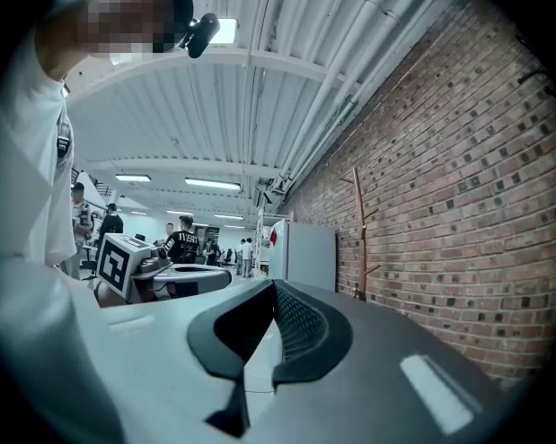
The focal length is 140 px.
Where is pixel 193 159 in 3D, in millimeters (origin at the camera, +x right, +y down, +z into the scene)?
(-1726, -1274, 2352)

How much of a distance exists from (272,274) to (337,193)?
1.092 meters

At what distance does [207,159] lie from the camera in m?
2.417

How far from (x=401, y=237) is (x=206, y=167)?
304.8cm

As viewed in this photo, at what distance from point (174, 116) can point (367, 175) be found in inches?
99.50

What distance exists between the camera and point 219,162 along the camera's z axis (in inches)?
96.57

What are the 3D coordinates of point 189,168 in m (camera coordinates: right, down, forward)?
(-1.823, -1.094, 2.371)

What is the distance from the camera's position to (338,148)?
135.8 centimetres

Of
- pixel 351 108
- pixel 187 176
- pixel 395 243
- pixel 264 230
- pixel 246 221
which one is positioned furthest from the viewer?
pixel 246 221

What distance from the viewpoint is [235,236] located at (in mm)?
4621

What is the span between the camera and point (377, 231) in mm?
848

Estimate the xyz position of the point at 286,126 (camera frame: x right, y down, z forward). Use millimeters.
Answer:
(114, -1349, 1659)

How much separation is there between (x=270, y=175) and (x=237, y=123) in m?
1.221

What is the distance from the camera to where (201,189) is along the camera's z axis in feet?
11.733

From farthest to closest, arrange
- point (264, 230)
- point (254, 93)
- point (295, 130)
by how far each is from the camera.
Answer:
point (264, 230), point (295, 130), point (254, 93)

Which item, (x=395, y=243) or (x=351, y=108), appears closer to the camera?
(x=395, y=243)

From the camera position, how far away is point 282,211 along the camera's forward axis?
3789 millimetres

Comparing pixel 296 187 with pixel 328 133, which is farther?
pixel 296 187

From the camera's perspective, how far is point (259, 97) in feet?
4.055

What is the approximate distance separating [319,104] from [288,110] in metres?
0.616

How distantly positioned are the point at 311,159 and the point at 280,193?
1.366 metres

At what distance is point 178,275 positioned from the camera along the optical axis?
0.472ft

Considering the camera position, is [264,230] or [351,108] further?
[264,230]
